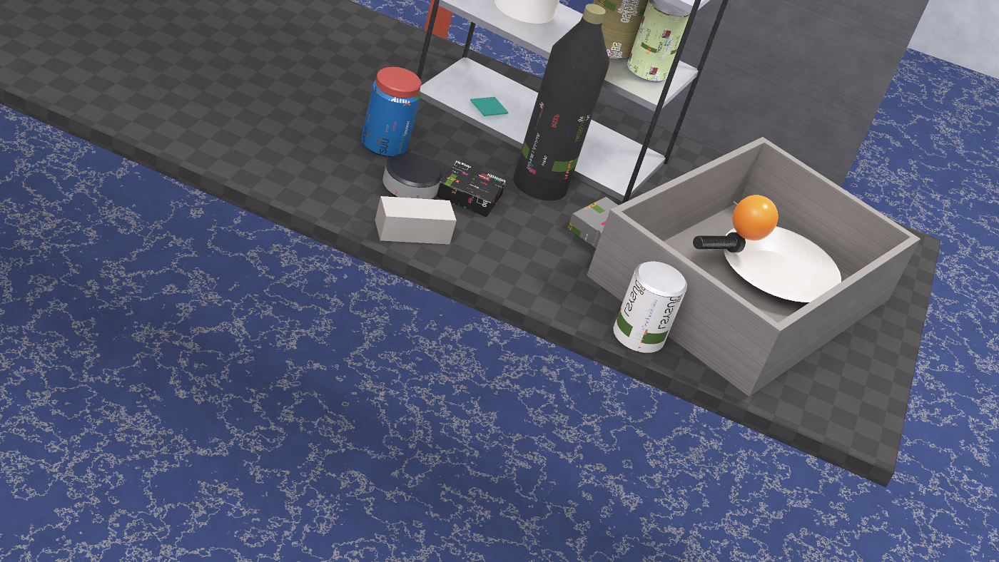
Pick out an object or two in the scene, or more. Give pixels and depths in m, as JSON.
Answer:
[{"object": "box", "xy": [471, 188], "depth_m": 2.154}, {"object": "can", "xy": [412, 176], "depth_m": 2.129}]

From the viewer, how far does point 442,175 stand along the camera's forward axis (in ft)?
7.080

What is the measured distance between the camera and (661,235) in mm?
2194

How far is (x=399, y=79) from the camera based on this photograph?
2.165 m

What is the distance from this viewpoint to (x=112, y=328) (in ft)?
9.597

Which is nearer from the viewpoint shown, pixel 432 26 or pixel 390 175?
pixel 390 175

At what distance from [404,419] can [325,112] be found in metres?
0.853

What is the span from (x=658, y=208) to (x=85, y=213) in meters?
1.563

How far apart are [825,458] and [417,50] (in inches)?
40.21

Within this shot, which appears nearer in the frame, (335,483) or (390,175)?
(390,175)

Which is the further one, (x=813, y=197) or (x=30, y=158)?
(x=30, y=158)

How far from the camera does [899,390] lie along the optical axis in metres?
2.068

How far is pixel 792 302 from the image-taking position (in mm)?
2169

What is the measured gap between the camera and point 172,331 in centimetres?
296.1

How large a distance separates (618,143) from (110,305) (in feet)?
3.899

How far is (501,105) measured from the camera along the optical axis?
2.393 meters

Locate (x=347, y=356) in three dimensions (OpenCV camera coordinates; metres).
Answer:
(-0.318, 0.158, 3.031)

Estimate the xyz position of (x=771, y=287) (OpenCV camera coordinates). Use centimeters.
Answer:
(41.0, 1.0, 218.0)
